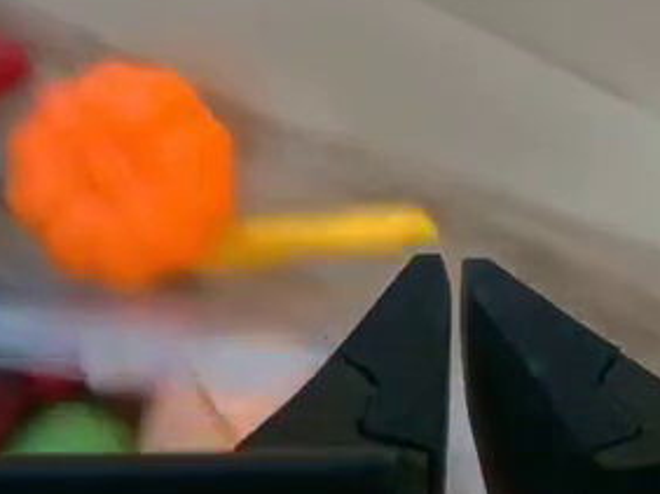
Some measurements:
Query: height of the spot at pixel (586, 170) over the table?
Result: 0.0 cm.
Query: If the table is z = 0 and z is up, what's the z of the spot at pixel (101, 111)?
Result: 3.5 cm.
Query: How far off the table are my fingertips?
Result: 10.2 cm.
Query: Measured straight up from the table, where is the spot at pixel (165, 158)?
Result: 3.6 cm.
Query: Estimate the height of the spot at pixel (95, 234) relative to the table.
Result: 3.6 cm.
